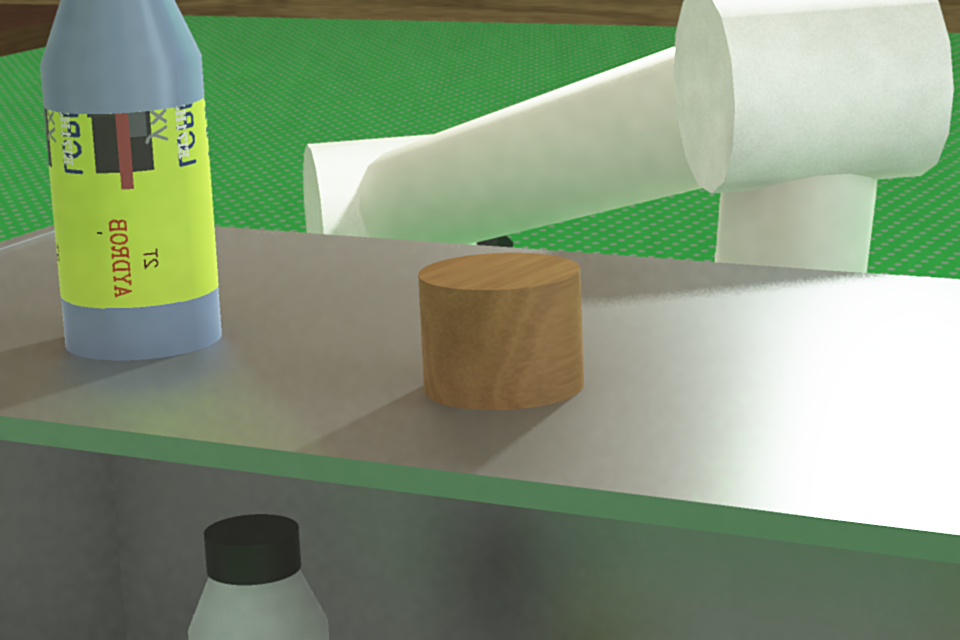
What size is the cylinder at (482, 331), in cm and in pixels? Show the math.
Real size ≈ 4.1 cm
Edges: (421, 334), (581, 328)
Size in pixels = √((581 - 421)² + (334 - 328)²) = 160 px
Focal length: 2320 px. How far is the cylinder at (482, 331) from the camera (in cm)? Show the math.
Distance from the camera = focal length · real size / size in pixels = 2320 · 4.1 / 160 = 59.5 cm
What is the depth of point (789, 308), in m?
0.674
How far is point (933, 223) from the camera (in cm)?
249.1
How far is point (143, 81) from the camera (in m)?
0.631
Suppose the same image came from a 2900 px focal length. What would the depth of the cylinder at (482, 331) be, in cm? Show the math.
Distance from the camera = focal length · real size / size in pixels = 2900 · 4.1 / 160 = 74.3 cm
